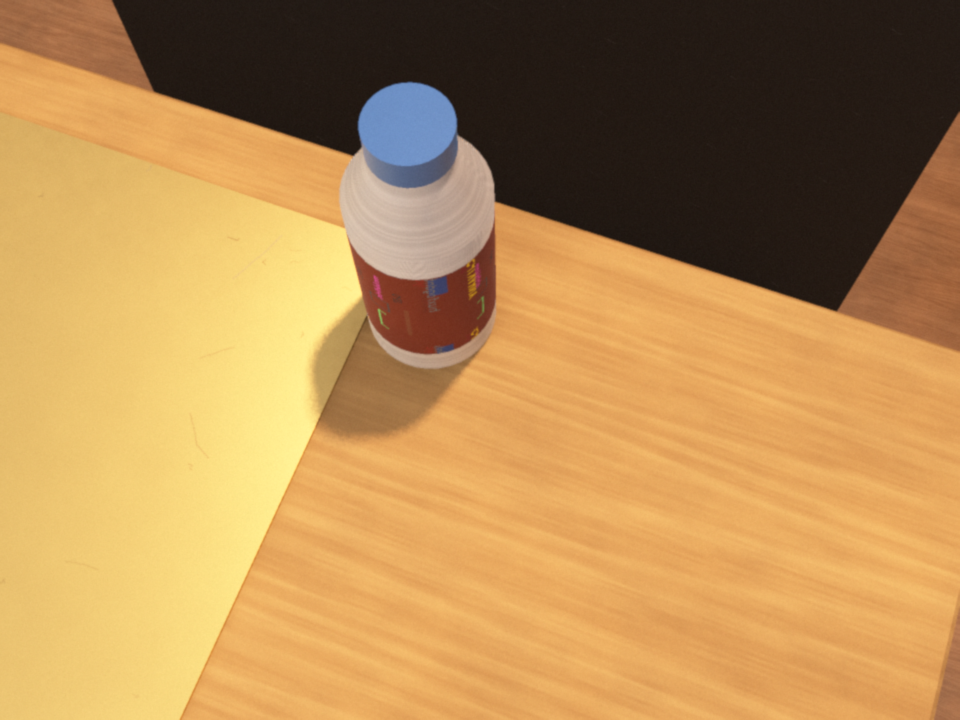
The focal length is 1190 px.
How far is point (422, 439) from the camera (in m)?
0.47
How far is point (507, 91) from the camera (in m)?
1.08
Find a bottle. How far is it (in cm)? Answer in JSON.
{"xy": [421, 228], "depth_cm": 38.4}
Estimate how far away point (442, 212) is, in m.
0.38
